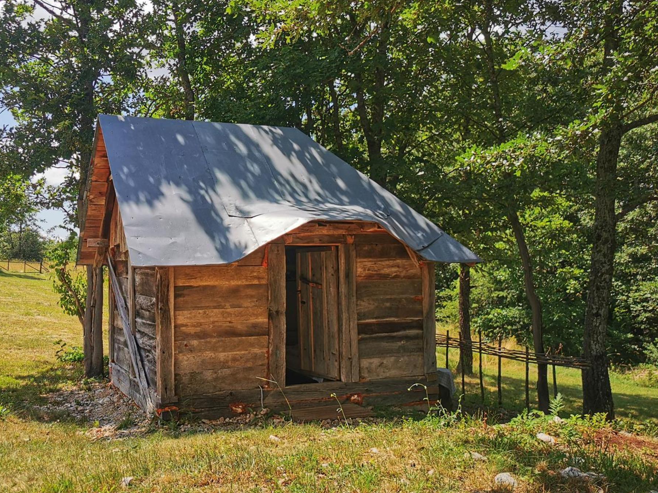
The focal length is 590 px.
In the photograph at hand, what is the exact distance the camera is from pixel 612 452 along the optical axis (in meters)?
5.63

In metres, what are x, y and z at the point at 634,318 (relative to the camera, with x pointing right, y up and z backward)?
(12.13, -2.85, -23.15)

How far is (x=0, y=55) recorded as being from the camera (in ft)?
46.6

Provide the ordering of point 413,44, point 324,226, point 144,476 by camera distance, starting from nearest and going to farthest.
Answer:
1. point 144,476
2. point 324,226
3. point 413,44

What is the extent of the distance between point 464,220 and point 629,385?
939cm

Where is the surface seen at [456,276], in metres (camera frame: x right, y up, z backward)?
(5.56, -1.32, -25.42)

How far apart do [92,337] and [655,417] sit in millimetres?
13301

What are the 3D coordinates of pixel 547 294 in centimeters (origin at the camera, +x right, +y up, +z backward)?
(836, -185, -2230)

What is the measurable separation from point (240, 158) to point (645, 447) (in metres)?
7.56

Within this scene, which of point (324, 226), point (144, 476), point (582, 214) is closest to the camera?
point (144, 476)

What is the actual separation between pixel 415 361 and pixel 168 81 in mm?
13442

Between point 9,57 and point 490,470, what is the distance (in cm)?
1458

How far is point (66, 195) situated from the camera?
16.3m

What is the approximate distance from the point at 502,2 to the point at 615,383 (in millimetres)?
13347

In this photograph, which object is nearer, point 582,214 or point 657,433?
point 657,433

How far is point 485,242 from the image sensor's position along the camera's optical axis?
52.2 feet

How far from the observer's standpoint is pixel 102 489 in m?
4.63

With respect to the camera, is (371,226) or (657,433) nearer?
(657,433)

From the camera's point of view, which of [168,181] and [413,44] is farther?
[413,44]

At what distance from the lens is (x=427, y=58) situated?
14542mm

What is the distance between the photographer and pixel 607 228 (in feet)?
34.8

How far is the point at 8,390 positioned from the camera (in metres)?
12.1

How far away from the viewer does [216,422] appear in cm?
848
